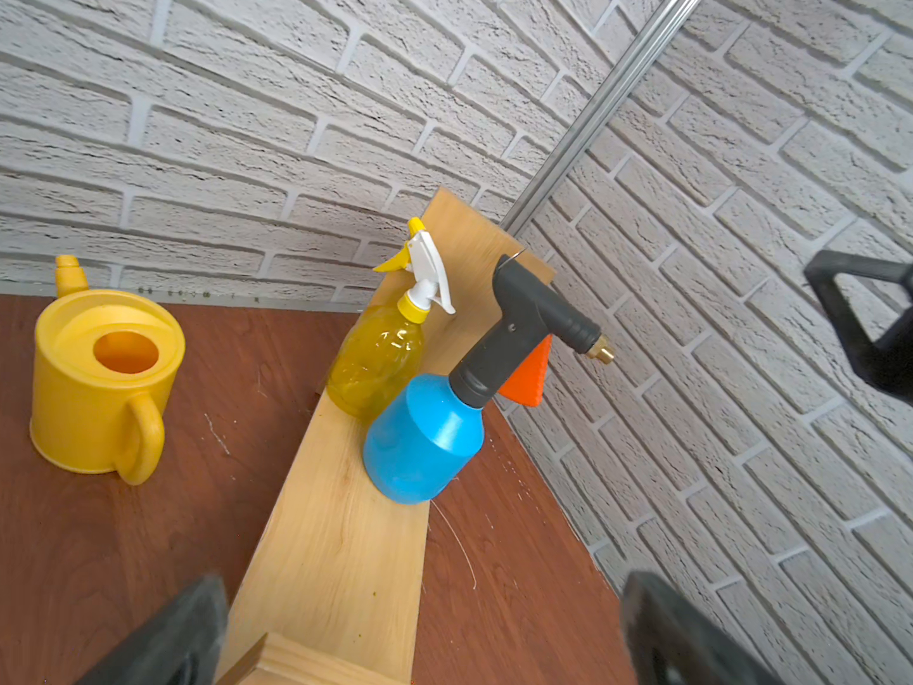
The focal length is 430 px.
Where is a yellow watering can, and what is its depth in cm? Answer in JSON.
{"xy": [109, 338], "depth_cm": 33.1}
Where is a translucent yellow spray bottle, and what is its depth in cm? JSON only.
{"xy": [379, 356], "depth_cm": 44.3}
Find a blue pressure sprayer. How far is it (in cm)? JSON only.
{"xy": [426, 435], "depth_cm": 38.1}
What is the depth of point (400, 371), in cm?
44.9
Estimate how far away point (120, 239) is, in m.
0.485
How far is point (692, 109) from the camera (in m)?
0.613
